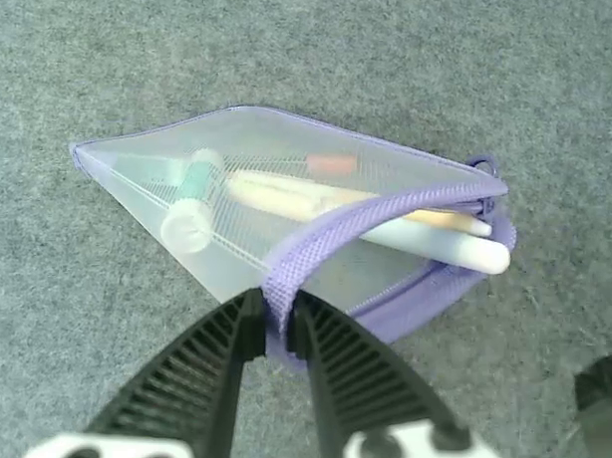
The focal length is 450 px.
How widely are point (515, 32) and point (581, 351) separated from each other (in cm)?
25.8

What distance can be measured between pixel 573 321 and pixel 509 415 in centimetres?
8.7

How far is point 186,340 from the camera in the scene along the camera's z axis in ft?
0.34

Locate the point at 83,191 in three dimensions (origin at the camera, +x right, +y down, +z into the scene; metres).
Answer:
(-0.145, -0.024, 0.293)

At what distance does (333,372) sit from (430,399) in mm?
19

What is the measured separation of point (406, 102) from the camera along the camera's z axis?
0.34 metres

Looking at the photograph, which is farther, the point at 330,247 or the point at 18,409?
the point at 18,409

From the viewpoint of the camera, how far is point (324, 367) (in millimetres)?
93

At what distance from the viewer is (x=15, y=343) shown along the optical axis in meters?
0.27

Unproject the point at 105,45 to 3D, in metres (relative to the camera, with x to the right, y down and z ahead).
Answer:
(-0.138, -0.127, 0.309)

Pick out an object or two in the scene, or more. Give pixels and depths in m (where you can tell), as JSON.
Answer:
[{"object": "white marker", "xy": [452, 248], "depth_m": 0.152}, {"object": "translucent pouch", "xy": [312, 276]}, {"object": "yellow pen", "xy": [283, 196]}, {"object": "green label", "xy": [196, 177]}]

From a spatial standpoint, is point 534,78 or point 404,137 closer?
point 404,137

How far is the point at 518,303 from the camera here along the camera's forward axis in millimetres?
337

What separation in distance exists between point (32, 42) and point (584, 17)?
436 millimetres

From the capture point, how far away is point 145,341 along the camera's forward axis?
287mm

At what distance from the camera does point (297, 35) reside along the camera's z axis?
0.34 meters

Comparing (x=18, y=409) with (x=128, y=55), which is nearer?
(x=18, y=409)

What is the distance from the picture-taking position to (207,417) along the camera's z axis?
0.08 m
